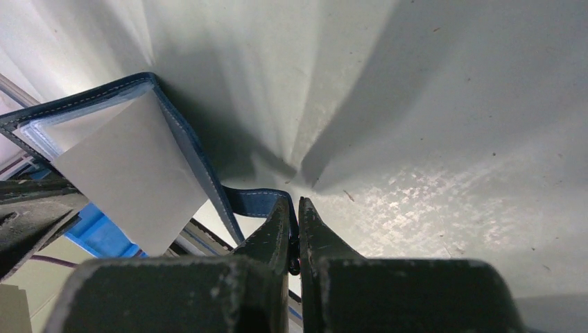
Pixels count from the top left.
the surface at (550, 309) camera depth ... 11.1 centimeters
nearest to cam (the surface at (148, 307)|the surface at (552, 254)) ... the surface at (148, 307)
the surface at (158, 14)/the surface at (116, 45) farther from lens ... the surface at (116, 45)
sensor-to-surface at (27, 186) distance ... 16.9 centimeters
